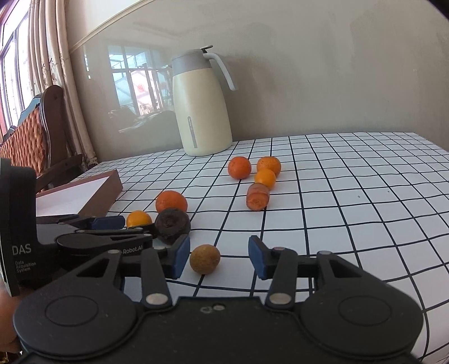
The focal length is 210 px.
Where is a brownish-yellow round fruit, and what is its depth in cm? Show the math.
Location: (205, 259)
Opposite edges: (195, 272), (213, 245)
Apparent size = √((213 − 195)² + (272 − 245)²) = 32 px
Real size ≈ 2.8 cm
Distance = focal length × real size ÷ apparent size = 210 × 2.8 ÷ 32 = 18.4 cm
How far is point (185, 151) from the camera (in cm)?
54.1
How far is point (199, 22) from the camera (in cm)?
46.6
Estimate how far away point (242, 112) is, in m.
0.567
